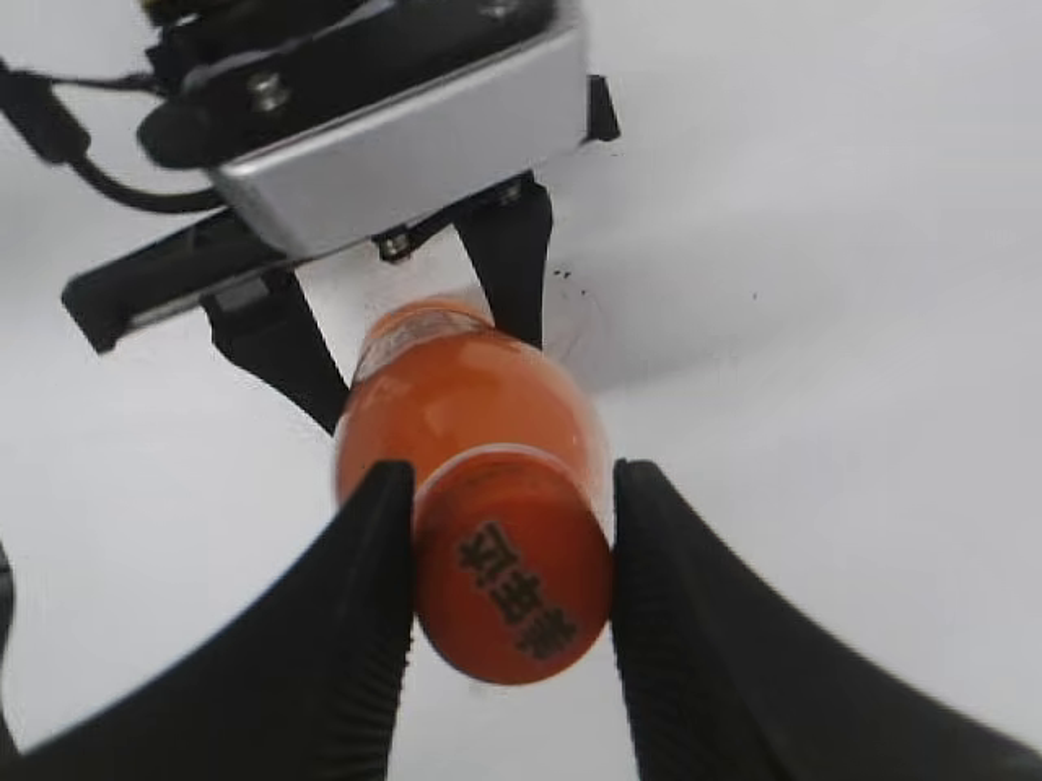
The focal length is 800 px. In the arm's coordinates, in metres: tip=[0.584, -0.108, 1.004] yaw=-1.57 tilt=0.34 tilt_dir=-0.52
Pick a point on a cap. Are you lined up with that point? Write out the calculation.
Cap: pixel (518, 576)
Where the gripper would land: (517, 529)
Error right in the image ~ -0.002 m
Error up in the image ~ -0.002 m
Image right, in the arm's axes = (cos(yaw), sin(yaw)) = (cos(-1.57), sin(-1.57)) = (0.001, -1.000)
Image up, in the arm's axes = (-sin(yaw), cos(yaw)) = (1.000, 0.001)
Move = error right * image right + error up * image up = -0.002 * (0.001, -1.000) + (-0.002) * (1.000, 0.001) = (-0.002, 0.002) m
New position = tip + move = (0.584, -0.108) + (-0.002, 0.002) = (0.582, -0.106) m
Distance to move = sqrt((-0.002)**2 + 0.002**2) = 0.003 m
Lined up (within 0.02 m)? 0.003 < 0.02, so yes
